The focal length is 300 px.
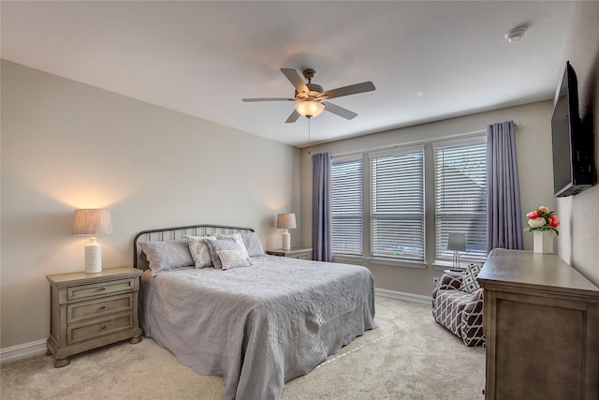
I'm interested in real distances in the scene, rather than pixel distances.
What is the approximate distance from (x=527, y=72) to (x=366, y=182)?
273 cm

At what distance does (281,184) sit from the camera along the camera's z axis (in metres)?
5.82

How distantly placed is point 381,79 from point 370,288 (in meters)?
2.35

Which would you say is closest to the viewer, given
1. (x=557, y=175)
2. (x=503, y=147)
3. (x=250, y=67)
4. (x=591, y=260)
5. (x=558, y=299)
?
(x=558, y=299)

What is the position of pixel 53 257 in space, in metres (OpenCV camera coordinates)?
(-2.52, 0.59, 3.08)

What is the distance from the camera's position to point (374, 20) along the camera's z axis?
86.0 inches

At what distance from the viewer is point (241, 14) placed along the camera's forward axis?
213 centimetres

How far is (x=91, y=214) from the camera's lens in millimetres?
3018

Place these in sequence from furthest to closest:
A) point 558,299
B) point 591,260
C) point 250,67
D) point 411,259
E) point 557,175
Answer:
point 411,259, point 250,67, point 557,175, point 591,260, point 558,299

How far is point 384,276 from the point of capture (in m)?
5.03

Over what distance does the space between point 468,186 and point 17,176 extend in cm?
528

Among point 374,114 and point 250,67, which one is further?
point 374,114

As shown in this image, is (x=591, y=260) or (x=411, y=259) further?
(x=411, y=259)

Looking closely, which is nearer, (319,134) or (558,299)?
(558,299)

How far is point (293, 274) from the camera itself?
10.4 ft

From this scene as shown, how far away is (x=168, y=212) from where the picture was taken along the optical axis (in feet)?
13.3

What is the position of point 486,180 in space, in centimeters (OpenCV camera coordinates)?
(254, -27, 409)

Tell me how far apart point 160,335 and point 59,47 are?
2825 mm

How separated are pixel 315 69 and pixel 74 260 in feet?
10.5

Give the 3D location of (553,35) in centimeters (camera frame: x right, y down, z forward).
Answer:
(199, -129, 235)

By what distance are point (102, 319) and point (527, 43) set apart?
15.0 feet

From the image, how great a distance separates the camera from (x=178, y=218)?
13.6 ft

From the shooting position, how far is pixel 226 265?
3543mm
